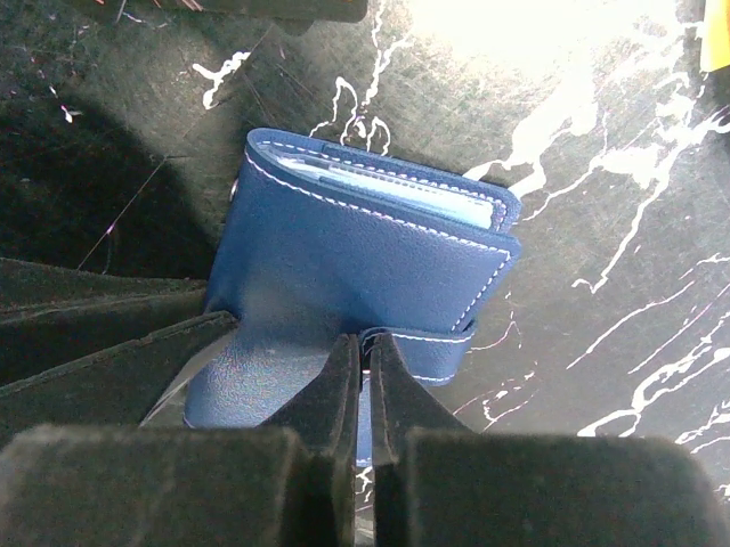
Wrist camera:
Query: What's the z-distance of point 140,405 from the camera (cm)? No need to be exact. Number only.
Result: 10
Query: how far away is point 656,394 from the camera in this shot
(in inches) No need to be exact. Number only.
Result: 8
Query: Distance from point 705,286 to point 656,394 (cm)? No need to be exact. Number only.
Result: 6
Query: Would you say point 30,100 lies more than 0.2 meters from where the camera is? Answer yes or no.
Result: no
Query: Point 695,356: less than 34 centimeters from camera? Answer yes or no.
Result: yes
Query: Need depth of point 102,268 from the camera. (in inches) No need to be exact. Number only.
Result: 6
